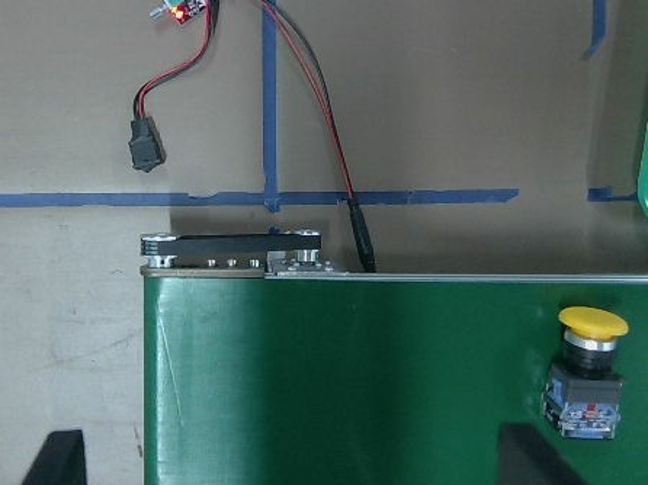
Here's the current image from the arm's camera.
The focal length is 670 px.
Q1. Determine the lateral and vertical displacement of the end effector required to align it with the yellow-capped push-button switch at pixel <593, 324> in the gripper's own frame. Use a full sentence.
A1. Move the gripper 21.3 centimetres to the right and 4.8 centimetres down.

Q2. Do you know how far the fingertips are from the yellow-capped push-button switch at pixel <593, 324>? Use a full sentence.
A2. The gap from the gripper tips to the yellow-capped push-button switch at pixel <593, 324> is around 33.7 centimetres.

